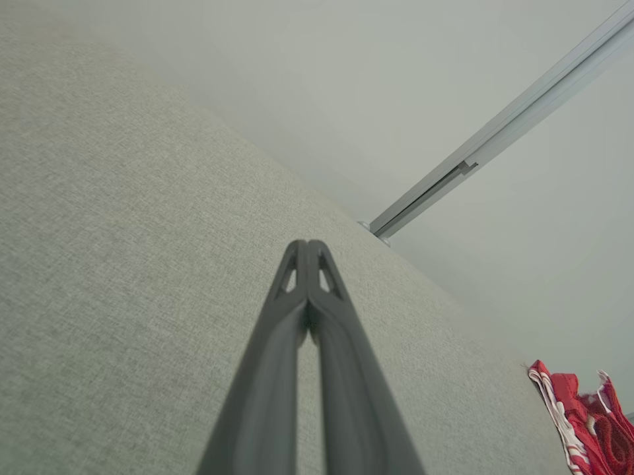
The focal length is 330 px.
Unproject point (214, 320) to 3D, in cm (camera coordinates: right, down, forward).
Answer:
(-6.8, 5.5, 21.7)

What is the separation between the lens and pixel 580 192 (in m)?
0.672

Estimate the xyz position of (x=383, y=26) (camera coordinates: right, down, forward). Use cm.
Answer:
(11.9, -37.6, 56.0)

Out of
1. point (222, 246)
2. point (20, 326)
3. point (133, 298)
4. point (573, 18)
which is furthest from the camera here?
point (573, 18)

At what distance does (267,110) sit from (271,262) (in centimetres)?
49.2

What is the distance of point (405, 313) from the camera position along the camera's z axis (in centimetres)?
37.5

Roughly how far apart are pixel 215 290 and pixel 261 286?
40mm

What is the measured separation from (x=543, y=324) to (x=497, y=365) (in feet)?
1.882

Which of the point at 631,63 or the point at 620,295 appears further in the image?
the point at 620,295

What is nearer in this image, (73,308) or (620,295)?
(73,308)

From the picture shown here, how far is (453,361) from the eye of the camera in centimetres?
37.8

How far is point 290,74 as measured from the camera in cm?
62.9

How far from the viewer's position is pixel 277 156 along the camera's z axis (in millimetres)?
737

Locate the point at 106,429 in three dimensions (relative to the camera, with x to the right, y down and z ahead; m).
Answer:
(-0.099, 0.091, 0.152)

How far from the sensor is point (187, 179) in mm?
286

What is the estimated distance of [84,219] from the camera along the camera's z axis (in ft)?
0.666

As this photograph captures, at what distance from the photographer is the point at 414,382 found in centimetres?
30.5

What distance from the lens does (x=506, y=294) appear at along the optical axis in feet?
2.804

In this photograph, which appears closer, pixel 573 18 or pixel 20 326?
pixel 20 326

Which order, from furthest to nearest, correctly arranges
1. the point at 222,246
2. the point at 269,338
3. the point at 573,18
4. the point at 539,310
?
the point at 539,310 → the point at 573,18 → the point at 222,246 → the point at 269,338

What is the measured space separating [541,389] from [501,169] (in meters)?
0.419

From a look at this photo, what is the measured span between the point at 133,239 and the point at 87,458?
0.405 feet

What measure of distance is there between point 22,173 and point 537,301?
102.8 cm
